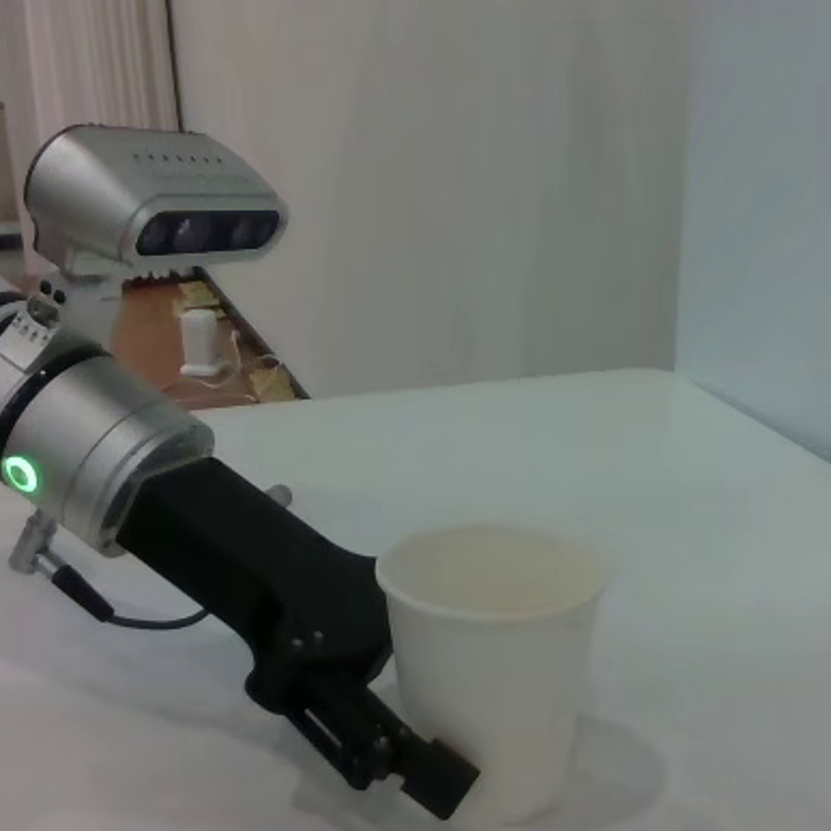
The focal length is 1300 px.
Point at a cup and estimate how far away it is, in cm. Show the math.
Location: (492, 664)
Edge pixels: (482, 525), (534, 814)
Size in the image = √((534 - 482)² + (814 - 525)²) = 294 px
Actual size ≈ 9.2 cm
Distance = focal length · actual size / size in the image = 1300 · 9.2 / 294 = 40.7 cm
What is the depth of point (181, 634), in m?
0.509
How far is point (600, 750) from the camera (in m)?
0.448
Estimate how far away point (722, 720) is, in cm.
47.0
